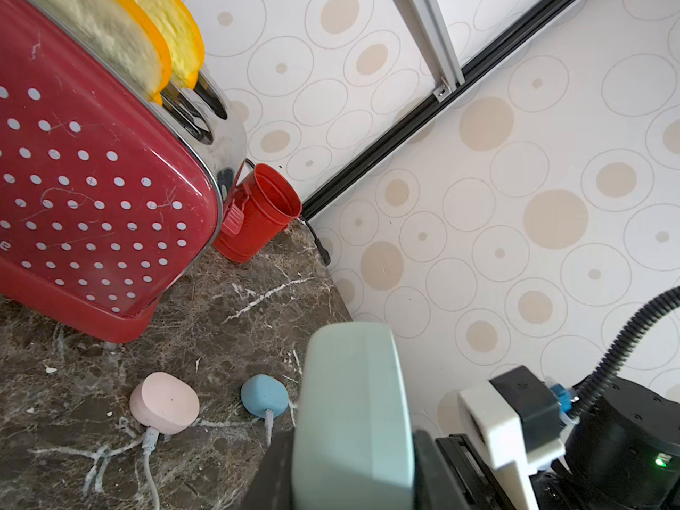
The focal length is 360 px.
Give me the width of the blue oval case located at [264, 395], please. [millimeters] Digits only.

57

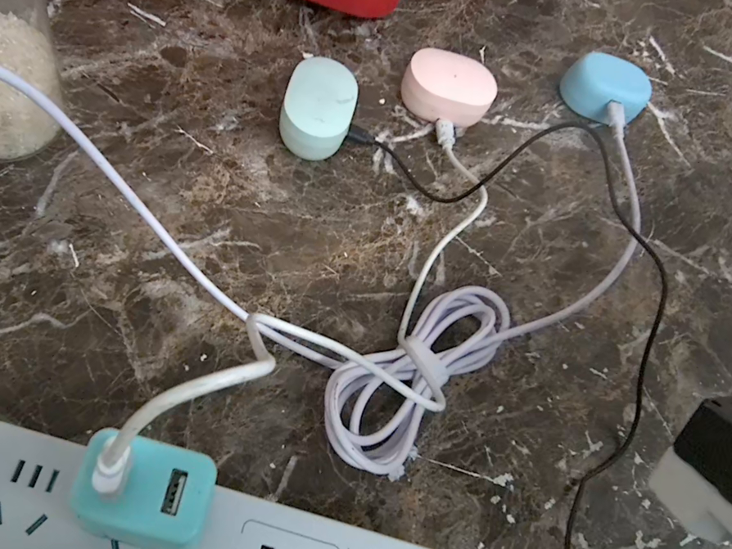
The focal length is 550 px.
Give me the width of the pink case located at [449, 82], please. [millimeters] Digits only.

42

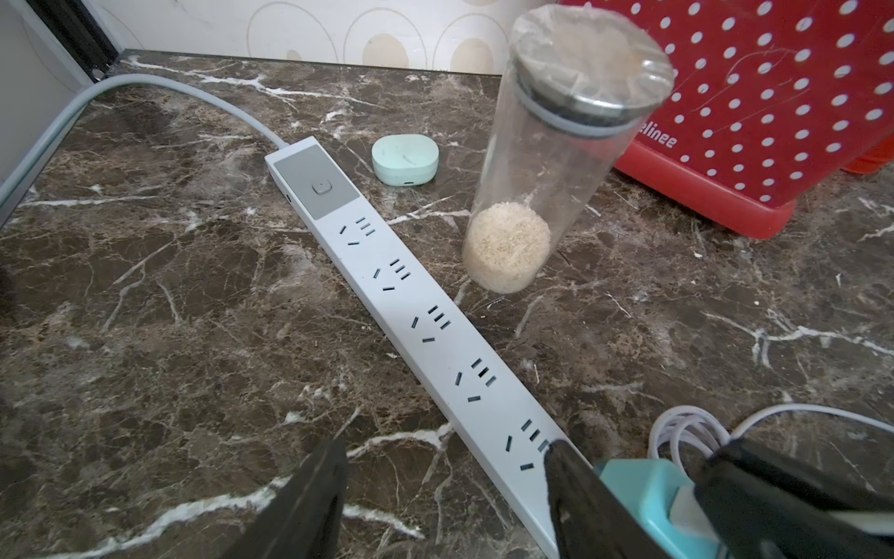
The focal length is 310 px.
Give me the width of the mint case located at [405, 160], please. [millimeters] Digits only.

58

